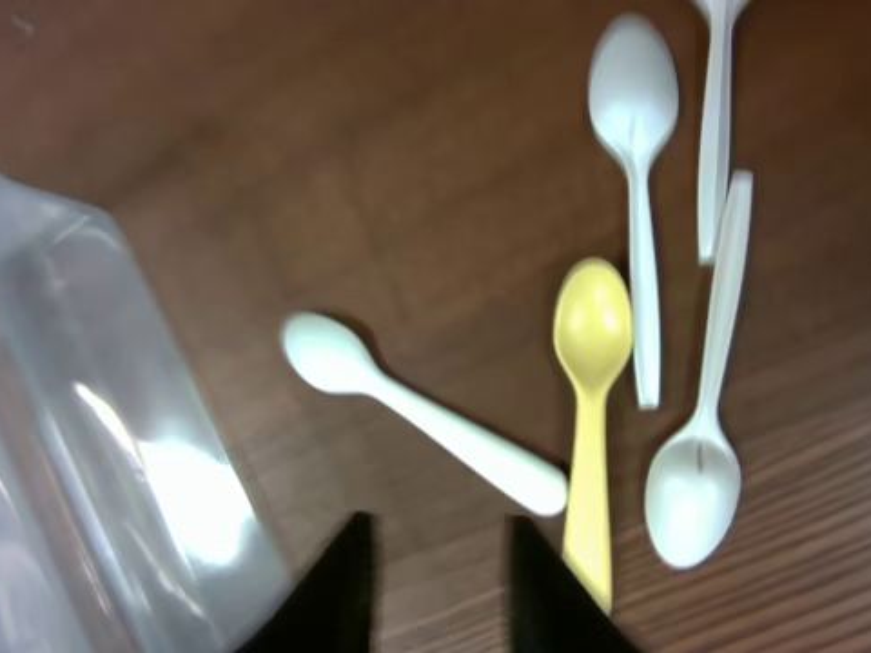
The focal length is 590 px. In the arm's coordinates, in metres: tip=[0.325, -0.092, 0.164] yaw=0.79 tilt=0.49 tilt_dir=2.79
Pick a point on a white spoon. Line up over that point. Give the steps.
White spoon: at (327, 354)
Where the gripper would land: (527, 408)
Error right in the picture ≈ -0.097 m
Error up in the picture ≈ 0.022 m
Picture right, in the arm's axes = (cos(yaw), sin(yaw)) = (cos(0.79), sin(0.79)) = (0.704, 0.710)
Picture up, in the arm's axes = (-sin(yaw), cos(yaw)) = (-0.710, 0.704)
Move = error right × picture right + error up × picture up = -0.097 × (0.704, 0.710) + 0.022 × (-0.710, 0.704) = (-0.084, -0.053) m
Goal = tip + move = (0.325, -0.092) + (-0.084, -0.053) = (0.241, -0.145) m
Distance to move = √((-0.084)² + (-0.053)²) = 0.099 m
Already lined up (within 0.02 m)? 0.099 ≥ 0.02, so no
